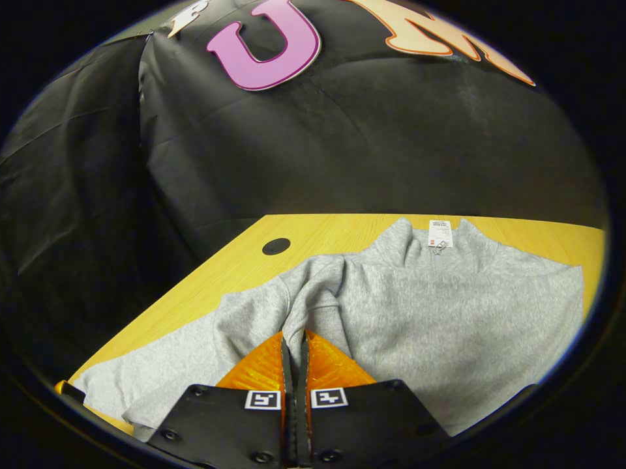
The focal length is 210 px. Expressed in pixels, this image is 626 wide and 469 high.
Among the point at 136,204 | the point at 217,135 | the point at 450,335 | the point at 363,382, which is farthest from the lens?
the point at 136,204

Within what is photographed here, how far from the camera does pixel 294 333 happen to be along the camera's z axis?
0.400 ft

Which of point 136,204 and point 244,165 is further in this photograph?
point 136,204

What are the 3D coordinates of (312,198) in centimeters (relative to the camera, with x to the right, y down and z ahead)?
(-0.1, -9.1, 46.9)

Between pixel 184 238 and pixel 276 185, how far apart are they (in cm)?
43.6

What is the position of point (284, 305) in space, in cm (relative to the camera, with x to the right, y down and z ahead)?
(-2.6, 7.6, 18.5)

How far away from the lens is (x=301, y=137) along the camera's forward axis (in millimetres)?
372

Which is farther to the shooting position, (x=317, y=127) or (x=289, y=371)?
(x=317, y=127)

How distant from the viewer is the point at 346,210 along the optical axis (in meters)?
0.45

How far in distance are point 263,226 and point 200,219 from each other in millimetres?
252

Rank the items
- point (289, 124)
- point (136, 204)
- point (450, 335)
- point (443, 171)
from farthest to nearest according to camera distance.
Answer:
1. point (136, 204)
2. point (289, 124)
3. point (443, 171)
4. point (450, 335)

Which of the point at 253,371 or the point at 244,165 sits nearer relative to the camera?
the point at 253,371

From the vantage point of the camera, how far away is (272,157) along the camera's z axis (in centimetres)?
42.7

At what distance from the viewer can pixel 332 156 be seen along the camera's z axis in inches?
14.84

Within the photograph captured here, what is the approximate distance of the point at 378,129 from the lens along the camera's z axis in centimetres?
30.7

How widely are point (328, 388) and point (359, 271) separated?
0.16 meters

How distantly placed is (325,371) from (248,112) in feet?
1.62

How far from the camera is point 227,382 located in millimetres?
65

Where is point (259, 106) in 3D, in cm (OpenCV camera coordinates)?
(-10.2, -30.5, 34.8)

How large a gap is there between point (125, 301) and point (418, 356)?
910 mm

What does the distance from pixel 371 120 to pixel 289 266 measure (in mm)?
314

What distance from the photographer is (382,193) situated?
38.9 centimetres

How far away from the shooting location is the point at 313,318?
0.15m
